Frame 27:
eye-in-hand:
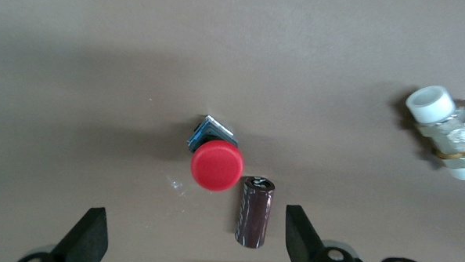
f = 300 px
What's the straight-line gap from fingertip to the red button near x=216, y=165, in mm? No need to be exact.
54
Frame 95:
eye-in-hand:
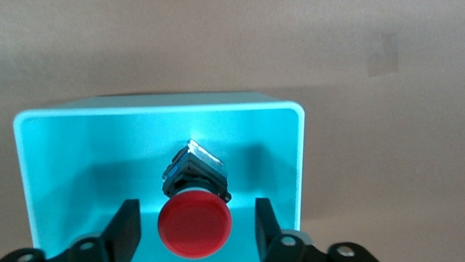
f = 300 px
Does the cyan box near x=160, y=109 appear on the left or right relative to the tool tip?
left
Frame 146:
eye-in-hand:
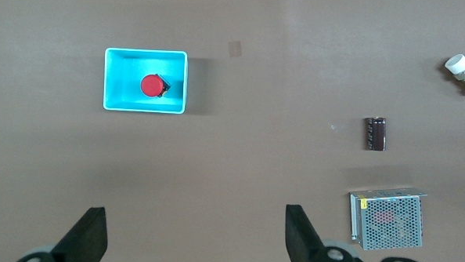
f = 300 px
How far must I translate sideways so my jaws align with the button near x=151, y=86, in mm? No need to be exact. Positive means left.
101
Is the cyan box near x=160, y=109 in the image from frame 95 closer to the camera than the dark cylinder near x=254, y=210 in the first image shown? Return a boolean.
true
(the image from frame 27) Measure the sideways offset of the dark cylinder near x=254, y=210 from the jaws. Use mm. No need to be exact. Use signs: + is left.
-45
